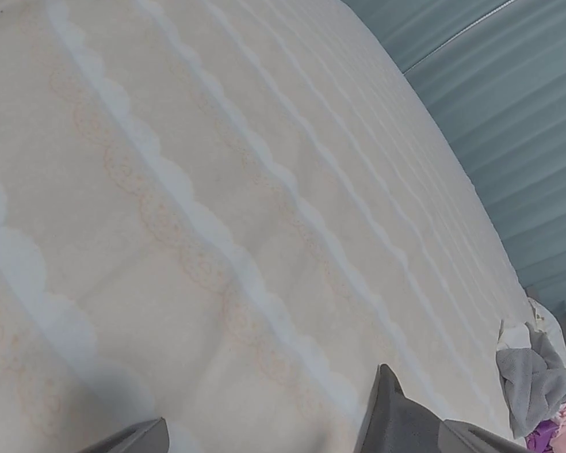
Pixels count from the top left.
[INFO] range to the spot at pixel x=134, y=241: 12 cm
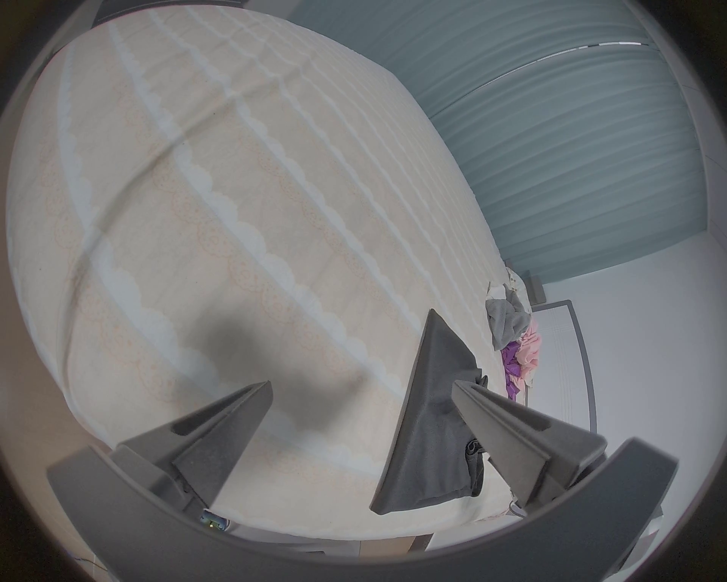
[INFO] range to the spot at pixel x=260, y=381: 10 cm
